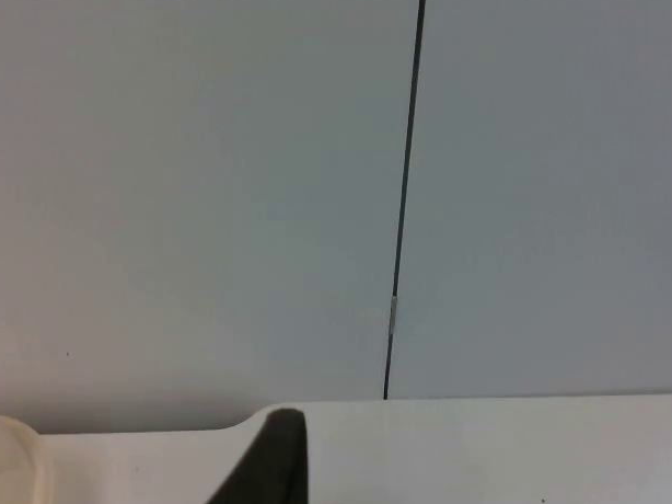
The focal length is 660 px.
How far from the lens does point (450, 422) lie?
25.21 inches

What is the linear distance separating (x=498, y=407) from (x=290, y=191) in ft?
1.07

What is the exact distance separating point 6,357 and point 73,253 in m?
0.15

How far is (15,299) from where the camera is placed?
1.789 ft

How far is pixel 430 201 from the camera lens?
0.49 metres

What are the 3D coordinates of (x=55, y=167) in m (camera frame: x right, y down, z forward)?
(-0.192, -0.058, 0.462)

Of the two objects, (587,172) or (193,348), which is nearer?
(587,172)

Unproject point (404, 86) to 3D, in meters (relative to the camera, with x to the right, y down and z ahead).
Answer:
(0.044, -0.106, 0.430)

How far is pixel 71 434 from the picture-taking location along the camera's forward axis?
26.43 inches

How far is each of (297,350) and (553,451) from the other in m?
0.26

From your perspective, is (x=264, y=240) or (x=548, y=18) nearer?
(x=548, y=18)

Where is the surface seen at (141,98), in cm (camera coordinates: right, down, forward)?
(-12.3, -9.7, 42.9)

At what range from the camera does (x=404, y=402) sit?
0.66 meters

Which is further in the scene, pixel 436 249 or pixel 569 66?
pixel 436 249

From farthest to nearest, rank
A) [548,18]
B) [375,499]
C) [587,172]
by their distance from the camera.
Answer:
[375,499] > [587,172] > [548,18]

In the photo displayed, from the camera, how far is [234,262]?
0.53m

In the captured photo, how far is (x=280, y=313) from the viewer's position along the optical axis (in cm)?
57.1

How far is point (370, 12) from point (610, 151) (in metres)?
0.20

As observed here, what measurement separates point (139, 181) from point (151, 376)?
22.3 centimetres

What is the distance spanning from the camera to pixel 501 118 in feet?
1.47

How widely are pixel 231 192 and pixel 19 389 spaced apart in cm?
31.2

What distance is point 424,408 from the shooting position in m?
0.65

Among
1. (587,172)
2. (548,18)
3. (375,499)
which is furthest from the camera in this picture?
(375,499)
